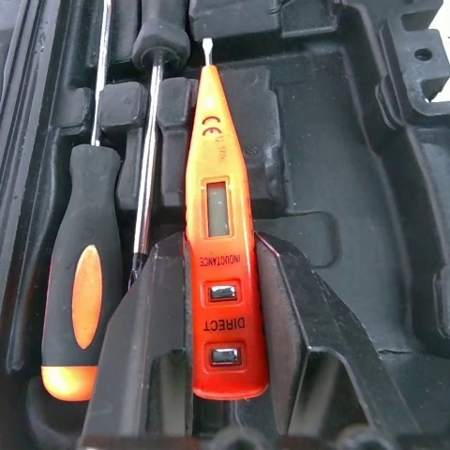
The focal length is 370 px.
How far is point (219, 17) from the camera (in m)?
0.144
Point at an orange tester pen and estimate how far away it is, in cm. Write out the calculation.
Location: (219, 187)
Opposite edges: (186, 221), (251, 218)
Span in pixels = √((251 − 186)² + (221 − 218)²) = 65 px
True span ≈ 1.6 cm
Depth = focal length × true span / span in pixels = 370 × 1.6 / 65 = 9.1 cm
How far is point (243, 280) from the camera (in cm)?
8.5
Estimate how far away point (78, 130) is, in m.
0.137
